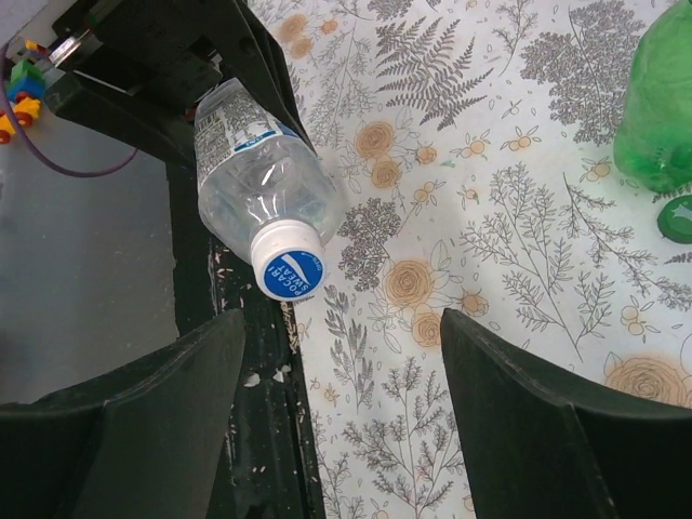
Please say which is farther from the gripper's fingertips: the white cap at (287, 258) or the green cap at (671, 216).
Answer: the green cap
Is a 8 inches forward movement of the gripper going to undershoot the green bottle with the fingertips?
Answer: no
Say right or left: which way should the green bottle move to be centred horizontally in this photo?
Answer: left
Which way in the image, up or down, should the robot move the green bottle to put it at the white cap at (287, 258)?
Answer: down
